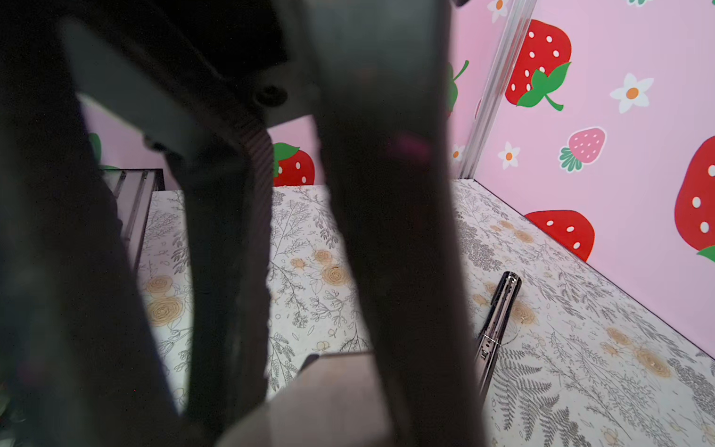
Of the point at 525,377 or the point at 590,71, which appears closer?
the point at 525,377

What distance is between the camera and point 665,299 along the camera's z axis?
0.514 m

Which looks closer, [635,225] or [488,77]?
[635,225]

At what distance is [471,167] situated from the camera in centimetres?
85.5

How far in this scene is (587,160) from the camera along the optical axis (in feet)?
1.977

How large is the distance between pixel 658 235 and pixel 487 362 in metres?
0.421

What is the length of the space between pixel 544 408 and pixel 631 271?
1.236 ft

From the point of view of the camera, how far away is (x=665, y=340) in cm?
45.8

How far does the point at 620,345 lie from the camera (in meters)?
0.434

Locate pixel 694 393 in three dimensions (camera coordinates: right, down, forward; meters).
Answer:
(0.418, 0.195, 0.391)

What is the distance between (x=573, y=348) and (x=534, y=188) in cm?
39.2

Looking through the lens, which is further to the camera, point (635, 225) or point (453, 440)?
point (635, 225)

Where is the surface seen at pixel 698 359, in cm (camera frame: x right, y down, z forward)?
(47.5, 17.6, 43.7)

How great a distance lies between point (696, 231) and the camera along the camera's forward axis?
0.470 metres

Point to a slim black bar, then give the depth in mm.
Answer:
(494, 326), 389 mm

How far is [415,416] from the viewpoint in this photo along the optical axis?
37 millimetres

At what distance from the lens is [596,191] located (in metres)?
0.594

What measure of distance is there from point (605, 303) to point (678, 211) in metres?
0.183
